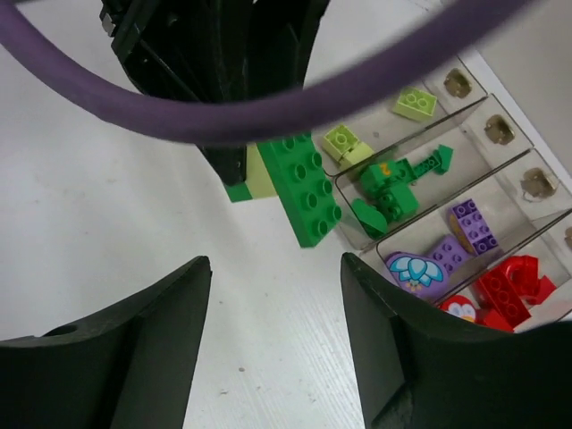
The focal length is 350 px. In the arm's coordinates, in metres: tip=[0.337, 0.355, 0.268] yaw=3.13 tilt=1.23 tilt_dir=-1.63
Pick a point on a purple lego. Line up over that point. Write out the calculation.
Purple lego: at (469, 227)
Spot straight below the gripper: (253, 314)
Offset right in the image ≈ 0.246 m
Offset up in the image ≈ 0.095 m
Image right, in the arm's axes = (cos(yaw), sin(yaw)) = (cos(3.13), sin(3.13)) = (-1.000, 0.012)
Image up, in the arm's axes = (-sin(yaw), cos(yaw)) = (-0.012, -1.000)
Move = offset right × image right + offset up × image up = 0.246 × (-1.000, 0.012) + 0.095 × (-0.012, -1.000) = (-0.247, -0.092) m
New position = tip + move = (0.337, 0.355) + (-0.247, -0.092) = (0.090, 0.263) m
Length of the move = √((-0.247)² + (-0.092)²) = 0.264 m
Lined up already (within 0.02 m)? 0.264 ≥ 0.02, so no
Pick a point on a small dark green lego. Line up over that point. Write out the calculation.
Small dark green lego: at (292, 161)
Spot straight below the gripper: (253, 314)
Offset right in the image ≈ 0.010 m
Offset up in the image ≈ 0.055 m
Image right, in the arm's axes = (cos(yaw), sin(yaw)) = (cos(3.13), sin(3.13)) = (-1.000, 0.012)
Image up, in the arm's axes = (-sin(yaw), cos(yaw)) = (-0.012, -1.000)
Move = offset right × image right + offset up × image up = 0.010 × (-1.000, 0.012) + 0.055 × (-0.012, -1.000) = (-0.011, -0.055) m
New position = tip + move = (0.337, 0.355) + (-0.011, -0.055) = (0.326, 0.300) m
Length of the move = √((-0.011)² + (-0.055)²) = 0.056 m
Lined up already (within 0.02 m)? 0.056 ≥ 0.02, so no
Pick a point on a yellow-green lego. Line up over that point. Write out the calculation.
Yellow-green lego: at (416, 105)
Spot straight below the gripper: (253, 314)
Offset right in the image ≈ 0.201 m
Offset up in the image ≈ 0.257 m
Image right, in the arm's axes = (cos(yaw), sin(yaw)) = (cos(3.13), sin(3.13)) = (-1.000, 0.012)
Image up, in the arm's axes = (-sin(yaw), cos(yaw)) = (-0.012, -1.000)
Move = offset right × image right + offset up × image up = 0.201 × (-1.000, 0.012) + 0.257 × (-0.012, -1.000) = (-0.204, -0.255) m
New position = tip + move = (0.337, 0.355) + (-0.204, -0.255) = (0.133, 0.100) m
Length of the move = √((-0.204)² + (-0.255)²) = 0.327 m
Lined up already (within 0.02 m)? 0.327 ≥ 0.02, so no
